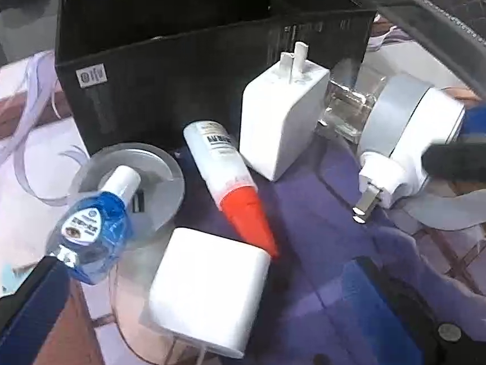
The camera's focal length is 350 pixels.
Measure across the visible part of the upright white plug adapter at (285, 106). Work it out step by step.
True size: about 6.2 cm
Edge pixels: (242, 155), (322, 66)
Size in the image = sqrt((322 - 242)^2 + (155 - 66)^2) = 120 px
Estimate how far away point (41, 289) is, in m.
0.088
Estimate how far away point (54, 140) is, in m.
0.210
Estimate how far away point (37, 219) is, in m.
0.172
